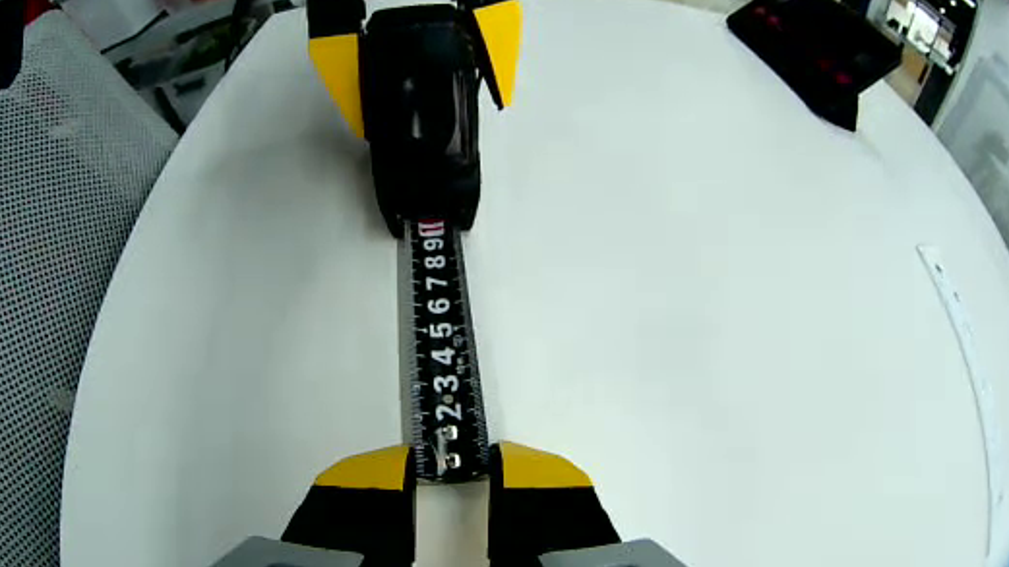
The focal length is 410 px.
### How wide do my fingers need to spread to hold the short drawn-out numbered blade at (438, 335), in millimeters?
~24 millimeters

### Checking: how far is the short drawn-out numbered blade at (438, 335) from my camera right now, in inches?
~5.5 inches

